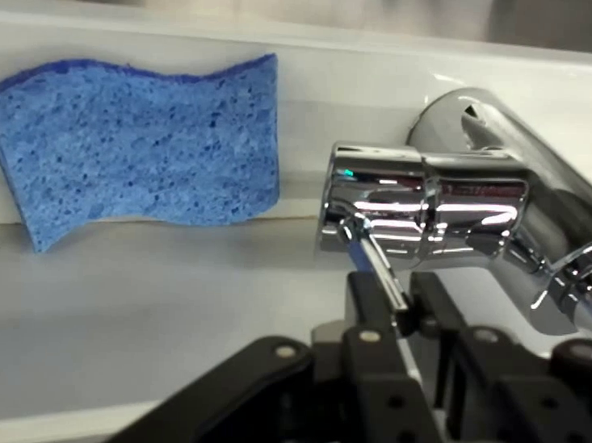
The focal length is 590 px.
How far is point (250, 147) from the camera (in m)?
0.24
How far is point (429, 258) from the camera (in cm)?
22.8
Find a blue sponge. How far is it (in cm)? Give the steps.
Position in the image: (143, 144)
Edges: (125, 65), (148, 219)
Apparent span = sqrt((148 - 125)**2 + (219 - 65)**2) = 156 px
Real span ~ 6.2 cm
Depth = focal length * real span / apparent span = 590 * 6.2 / 156 = 23.4 cm
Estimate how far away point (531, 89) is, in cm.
29.1
